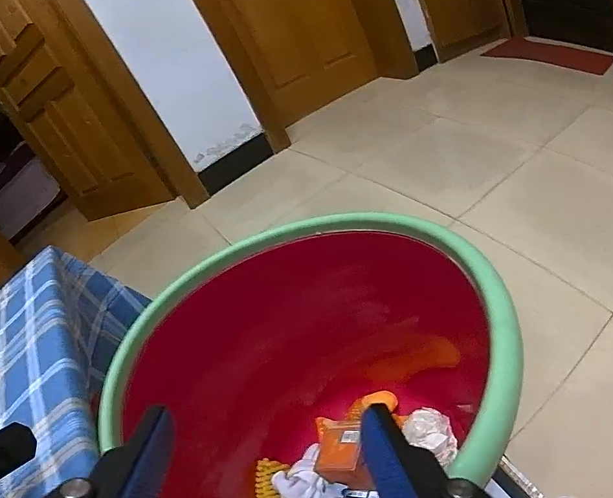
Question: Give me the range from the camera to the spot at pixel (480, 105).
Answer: 1517 millimeters

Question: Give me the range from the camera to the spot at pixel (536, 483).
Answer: 489 millimeters

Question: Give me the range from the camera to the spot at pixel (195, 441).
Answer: 281 millimeters

